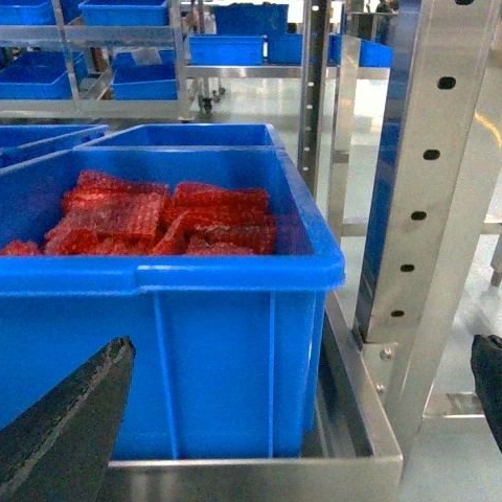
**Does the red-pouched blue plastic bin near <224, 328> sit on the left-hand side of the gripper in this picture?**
Yes.

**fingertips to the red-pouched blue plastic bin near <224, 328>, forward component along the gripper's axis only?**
12 cm.

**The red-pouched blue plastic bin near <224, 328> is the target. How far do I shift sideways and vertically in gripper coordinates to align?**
Left: 3 cm, down: 9 cm.

